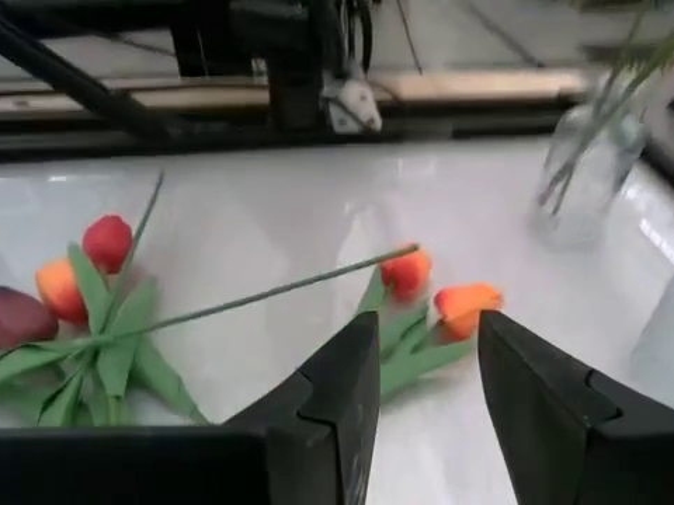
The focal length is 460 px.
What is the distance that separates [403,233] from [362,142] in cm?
14.7

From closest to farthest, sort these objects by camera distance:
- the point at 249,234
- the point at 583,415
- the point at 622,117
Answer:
1. the point at 583,415
2. the point at 622,117
3. the point at 249,234

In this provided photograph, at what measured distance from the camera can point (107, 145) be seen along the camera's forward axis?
47.4cm

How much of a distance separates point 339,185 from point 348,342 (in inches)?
14.20

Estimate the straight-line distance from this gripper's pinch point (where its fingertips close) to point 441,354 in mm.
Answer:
174

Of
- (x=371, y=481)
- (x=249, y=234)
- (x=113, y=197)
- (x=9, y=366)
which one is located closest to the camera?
(x=371, y=481)

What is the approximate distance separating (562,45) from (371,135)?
11.299 feet

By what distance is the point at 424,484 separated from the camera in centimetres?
23.8

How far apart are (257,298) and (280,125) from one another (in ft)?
0.698

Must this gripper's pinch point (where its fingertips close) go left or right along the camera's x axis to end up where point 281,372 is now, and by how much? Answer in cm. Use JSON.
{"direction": "left", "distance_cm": 5.7}

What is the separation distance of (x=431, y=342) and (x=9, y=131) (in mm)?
485

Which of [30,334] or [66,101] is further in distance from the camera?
[66,101]

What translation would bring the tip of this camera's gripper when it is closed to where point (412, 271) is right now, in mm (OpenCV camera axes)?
(29, -6, 201)

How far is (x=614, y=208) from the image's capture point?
0.405 meters

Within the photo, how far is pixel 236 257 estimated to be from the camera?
0.369 metres

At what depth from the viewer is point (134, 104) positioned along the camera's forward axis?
0.453m

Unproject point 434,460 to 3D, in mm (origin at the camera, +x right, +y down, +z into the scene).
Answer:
(54, 116, 246)

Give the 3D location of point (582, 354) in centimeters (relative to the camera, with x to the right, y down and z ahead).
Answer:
(16.7, 7.0, 29.1)

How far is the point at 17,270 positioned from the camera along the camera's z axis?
36.7cm

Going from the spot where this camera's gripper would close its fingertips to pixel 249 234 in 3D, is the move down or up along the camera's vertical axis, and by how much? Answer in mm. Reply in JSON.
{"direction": "up", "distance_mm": 34}

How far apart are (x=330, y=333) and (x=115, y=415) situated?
13.2 centimetres

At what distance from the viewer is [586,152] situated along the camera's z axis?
0.322 metres

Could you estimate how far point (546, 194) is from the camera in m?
0.360

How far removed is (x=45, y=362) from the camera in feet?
0.876

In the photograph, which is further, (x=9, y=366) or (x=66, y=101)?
(x=66, y=101)

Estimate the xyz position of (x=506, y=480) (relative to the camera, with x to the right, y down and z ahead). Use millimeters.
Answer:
(92, 124, 236)

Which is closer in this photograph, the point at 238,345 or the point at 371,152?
the point at 238,345
